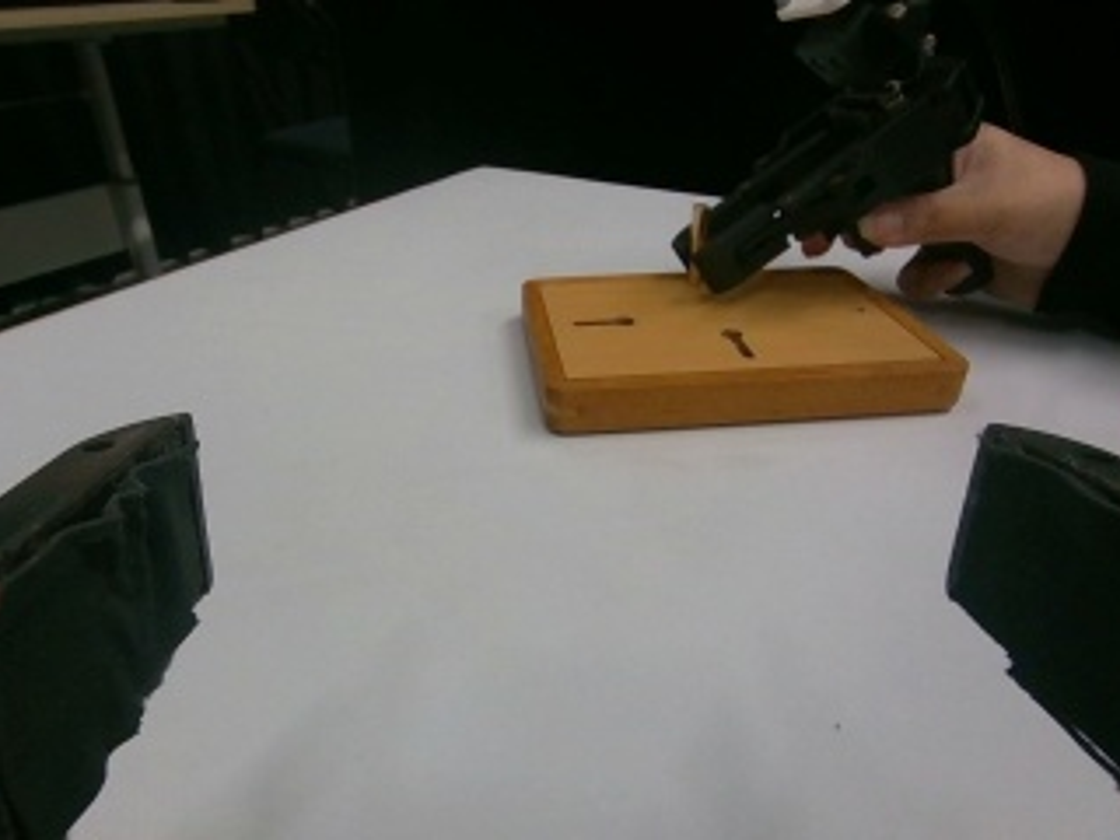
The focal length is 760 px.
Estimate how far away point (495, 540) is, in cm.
25.0
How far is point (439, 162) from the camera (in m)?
1.144
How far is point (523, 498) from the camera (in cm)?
26.8
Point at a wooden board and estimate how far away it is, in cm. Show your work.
Position in the image: (659, 358)
Endpoints: (532, 356), (941, 340)
Span in the image = sqrt((941 - 532)^2 + (356 - 340)^2) = 409 px
Actual span ≈ 17.2 cm
Distance = focal length * actual span / span in the image = 760 * 17.2 / 409 = 32.0 cm
